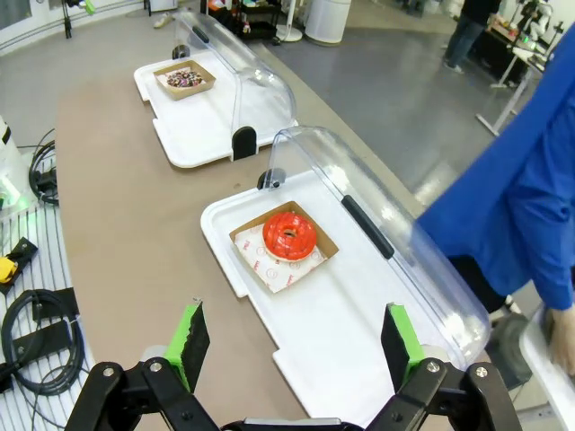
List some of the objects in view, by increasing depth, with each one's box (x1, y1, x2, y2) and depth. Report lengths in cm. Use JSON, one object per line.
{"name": "clear plastic dome lid", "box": [264, 128, 490, 368], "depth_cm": 34.8}
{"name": "white serving tray", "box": [201, 171, 464, 427], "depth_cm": 49.0}
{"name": "red frosted donut", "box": [263, 212, 316, 261], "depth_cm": 54.6}
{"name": "brown cardboard tray", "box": [229, 201, 339, 259], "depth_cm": 55.4}
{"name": "clear plastic dome lid", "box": [175, 12, 296, 142], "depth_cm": 64.6}
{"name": "white serving tray", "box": [134, 50, 278, 168], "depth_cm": 69.8}
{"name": "brown cardboard tray", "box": [154, 60, 216, 101], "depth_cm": 74.8}
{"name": "sprinkled chocolate donut", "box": [167, 68, 204, 88], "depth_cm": 77.5}
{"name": "white trash bin", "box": [305, 0, 350, 45], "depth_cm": 273.1}

